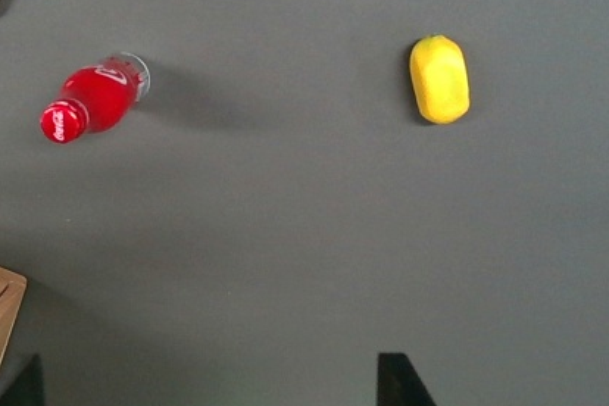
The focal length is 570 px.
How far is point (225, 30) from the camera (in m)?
0.53
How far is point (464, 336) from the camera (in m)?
0.63
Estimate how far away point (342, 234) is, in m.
0.59
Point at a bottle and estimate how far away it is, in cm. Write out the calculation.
Pixel: (96, 96)
Edges: (71, 75), (117, 121)
Size in the image = sqrt((117 - 71)^2 + (121 - 75)^2) = 65 px
True size ≈ 4.9 cm
Distance from the camera = focal length * true size / size in the image = 570 * 4.9 / 65 = 43.0 cm
